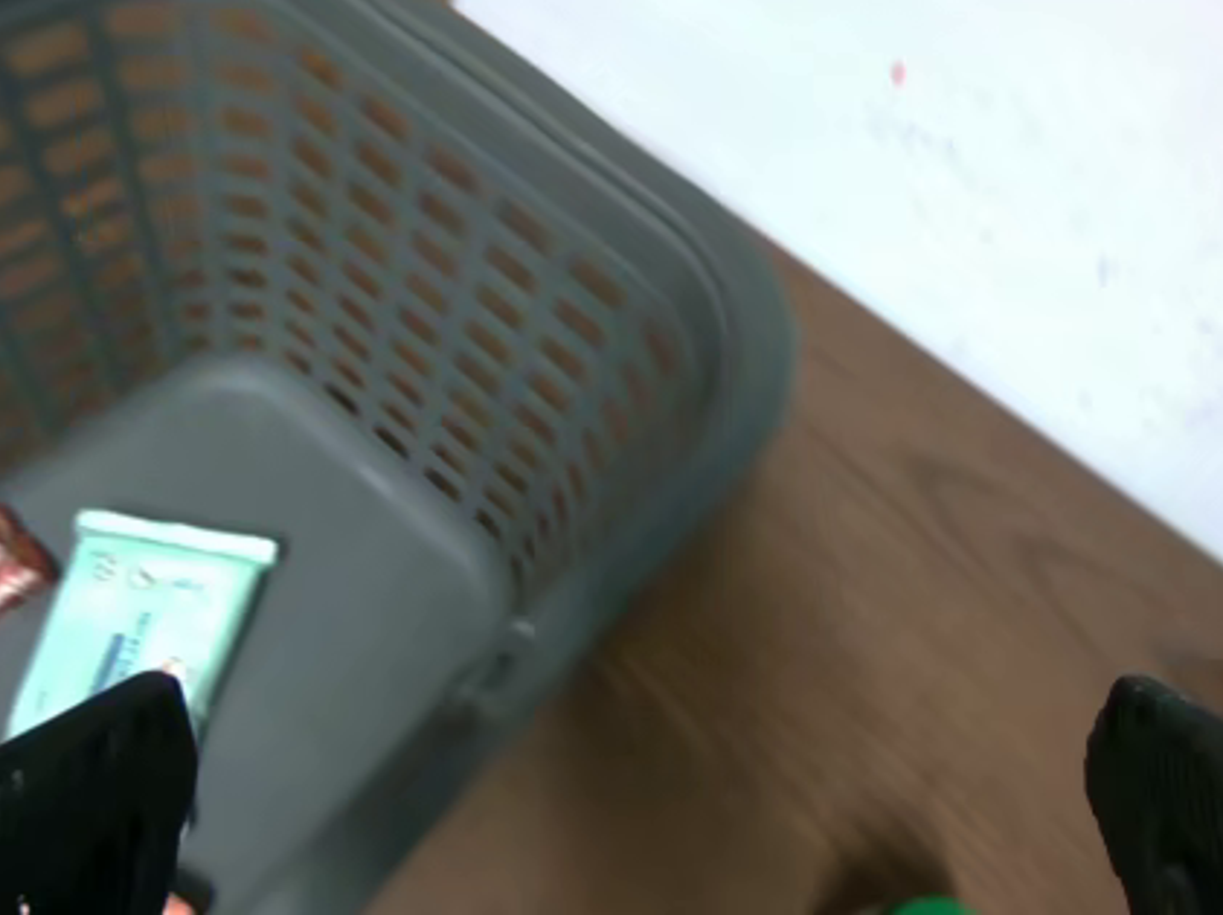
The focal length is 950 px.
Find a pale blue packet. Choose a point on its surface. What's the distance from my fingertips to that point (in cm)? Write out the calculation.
Where the fingertips would meet: pixel (624, 727), depth ≈ 9.5 cm
Pale blue packet: pixel (158, 582), depth ≈ 41.7 cm
Forward = object depth - fingertip depth = 41.7 - 9.5 = 32.2 cm
Right of the fingertips ≈ -21.0 cm
Down from the fingertips ≈ 5.0 cm
Straight-line distance = √(forward² + right² + down²) = √(32.2² + (-21.0)² + 5.0²) = 38.8 cm
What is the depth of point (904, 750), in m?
0.523
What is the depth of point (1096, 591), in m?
0.617
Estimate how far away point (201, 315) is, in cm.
47.5
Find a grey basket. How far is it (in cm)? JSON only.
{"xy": [114, 146], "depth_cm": 38.1}
